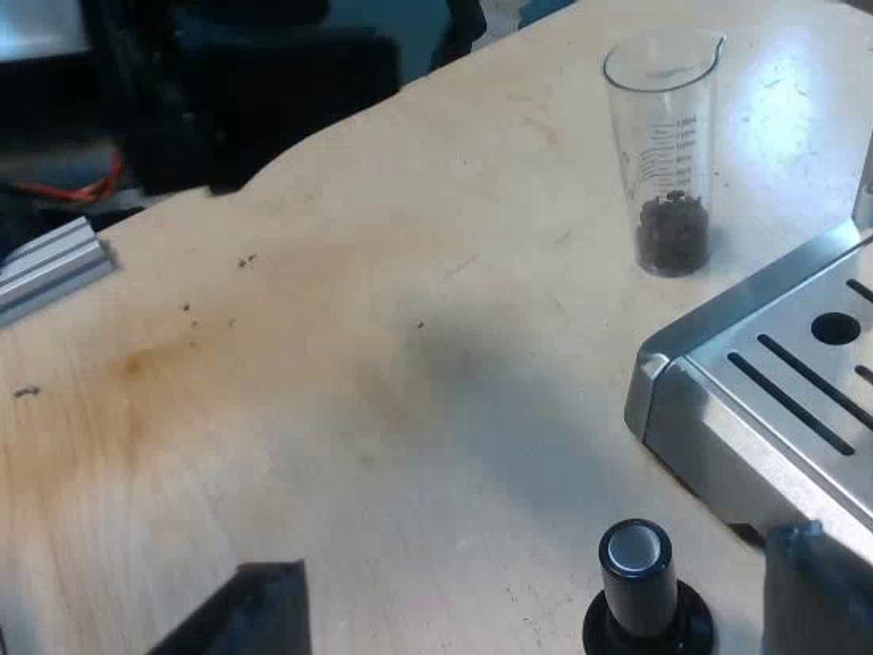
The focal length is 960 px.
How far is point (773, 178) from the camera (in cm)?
55.3
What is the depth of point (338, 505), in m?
0.45
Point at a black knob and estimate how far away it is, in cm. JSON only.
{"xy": [644, 612], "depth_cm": 34.0}
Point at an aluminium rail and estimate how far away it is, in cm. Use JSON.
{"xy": [56, 262], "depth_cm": 59.7}
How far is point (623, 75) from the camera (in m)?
0.46
